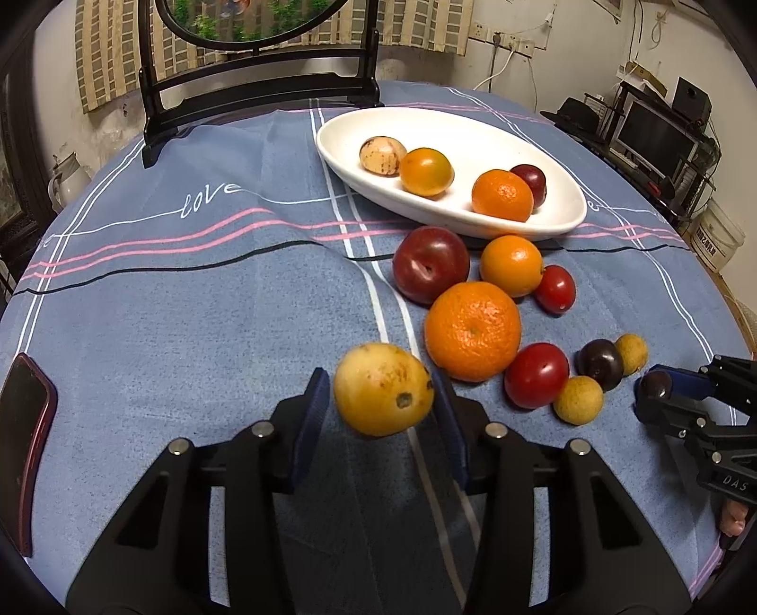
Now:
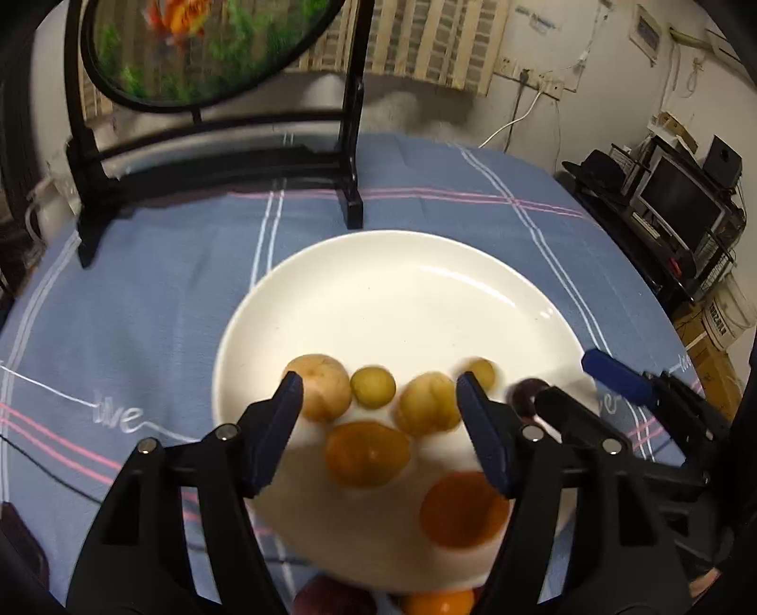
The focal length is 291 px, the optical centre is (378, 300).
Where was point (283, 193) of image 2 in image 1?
[319, 108]
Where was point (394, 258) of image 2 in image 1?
[415, 122]
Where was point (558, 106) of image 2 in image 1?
[530, 63]
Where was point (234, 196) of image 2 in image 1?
[281, 111]
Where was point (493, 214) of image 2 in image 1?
[478, 116]
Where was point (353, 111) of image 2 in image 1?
[371, 49]
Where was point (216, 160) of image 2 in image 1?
[269, 84]
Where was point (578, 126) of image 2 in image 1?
[552, 79]
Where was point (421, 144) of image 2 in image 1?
[416, 85]
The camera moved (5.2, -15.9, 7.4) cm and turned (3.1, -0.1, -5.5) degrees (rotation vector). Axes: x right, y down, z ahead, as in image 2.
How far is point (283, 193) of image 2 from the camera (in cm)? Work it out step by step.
Same point in image 1: (319, 108)
Lens distortion: too large to triangulate
Depth by eye ≈ 32.4 cm
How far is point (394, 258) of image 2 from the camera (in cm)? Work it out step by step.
Same point in image 1: (415, 122)
Lens distortion: too large to triangulate
Depth by eye ≈ 23.9 cm
